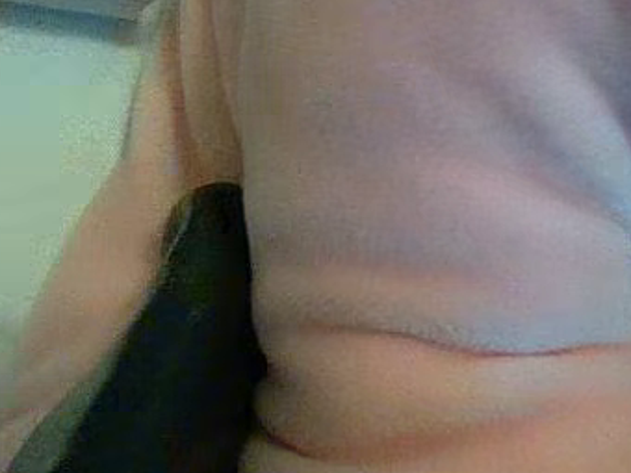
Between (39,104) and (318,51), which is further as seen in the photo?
(39,104)

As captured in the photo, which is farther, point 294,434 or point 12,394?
point 12,394

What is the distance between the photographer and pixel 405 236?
0.07 meters

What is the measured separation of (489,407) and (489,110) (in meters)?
0.03

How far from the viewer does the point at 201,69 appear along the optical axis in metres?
0.10

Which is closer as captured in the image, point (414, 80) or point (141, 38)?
point (414, 80)

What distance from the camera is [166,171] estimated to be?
0.10 meters

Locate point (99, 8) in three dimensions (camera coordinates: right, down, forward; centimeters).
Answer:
(-3.0, -3.3, 11.1)

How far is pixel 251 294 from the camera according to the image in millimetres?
82

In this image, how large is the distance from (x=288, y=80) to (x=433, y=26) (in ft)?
0.05

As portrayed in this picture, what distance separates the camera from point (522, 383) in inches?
2.59

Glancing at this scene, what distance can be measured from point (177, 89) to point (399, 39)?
51 mm

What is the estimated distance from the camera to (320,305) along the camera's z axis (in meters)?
0.07

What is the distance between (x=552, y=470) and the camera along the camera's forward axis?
0.06 meters

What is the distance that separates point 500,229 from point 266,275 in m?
0.03

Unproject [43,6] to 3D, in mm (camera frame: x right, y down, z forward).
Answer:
(-37, -32, 109)

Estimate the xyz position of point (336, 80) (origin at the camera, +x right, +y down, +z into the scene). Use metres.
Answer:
(0.002, -0.014, 0.066)

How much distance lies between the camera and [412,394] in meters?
0.07

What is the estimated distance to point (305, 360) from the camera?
2.86 inches

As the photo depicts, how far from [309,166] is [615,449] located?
0.125ft
